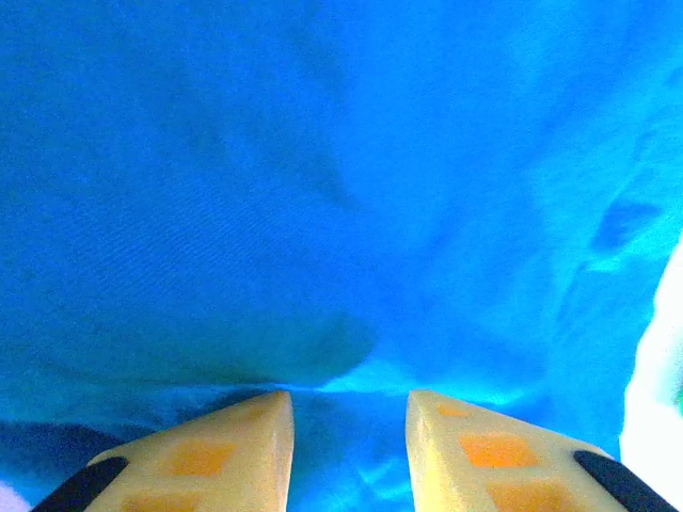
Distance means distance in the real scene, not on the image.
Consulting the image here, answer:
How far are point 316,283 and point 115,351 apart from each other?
3.9 cm

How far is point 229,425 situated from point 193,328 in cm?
1.9

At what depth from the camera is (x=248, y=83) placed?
70mm

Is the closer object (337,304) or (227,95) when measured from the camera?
(227,95)

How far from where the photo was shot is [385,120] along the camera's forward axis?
0.082 metres

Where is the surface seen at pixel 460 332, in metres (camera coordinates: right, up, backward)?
(0.032, -0.021, -0.115)

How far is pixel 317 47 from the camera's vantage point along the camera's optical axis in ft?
0.233

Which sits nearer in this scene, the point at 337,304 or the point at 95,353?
the point at 95,353

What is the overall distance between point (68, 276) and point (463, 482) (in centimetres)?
6.8

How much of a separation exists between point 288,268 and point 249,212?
0.014 m

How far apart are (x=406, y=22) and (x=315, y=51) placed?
18 millimetres

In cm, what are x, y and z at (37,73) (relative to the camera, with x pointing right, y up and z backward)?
(-4.2, 2.5, -5.7)

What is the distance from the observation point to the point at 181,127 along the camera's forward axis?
0.224 feet

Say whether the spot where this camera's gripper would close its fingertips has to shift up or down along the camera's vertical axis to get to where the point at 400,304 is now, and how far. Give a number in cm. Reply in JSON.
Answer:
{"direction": "up", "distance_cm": 2.3}

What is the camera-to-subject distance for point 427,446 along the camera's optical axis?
7.2 cm

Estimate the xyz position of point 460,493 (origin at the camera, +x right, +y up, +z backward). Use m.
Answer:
(0.016, -0.031, -0.055)

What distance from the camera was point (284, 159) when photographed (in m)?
0.076

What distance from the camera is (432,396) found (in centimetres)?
8.5

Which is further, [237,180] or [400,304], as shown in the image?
[400,304]

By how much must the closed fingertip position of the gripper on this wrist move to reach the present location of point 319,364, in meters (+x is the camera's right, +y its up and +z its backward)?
(-0.007, 0.010, -0.004)

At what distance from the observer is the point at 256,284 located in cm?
8.3

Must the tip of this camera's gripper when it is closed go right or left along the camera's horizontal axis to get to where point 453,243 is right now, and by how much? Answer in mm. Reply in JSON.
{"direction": "right", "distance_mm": 26}

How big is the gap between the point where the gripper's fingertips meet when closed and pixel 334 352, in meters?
0.013

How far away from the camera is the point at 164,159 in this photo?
69 mm
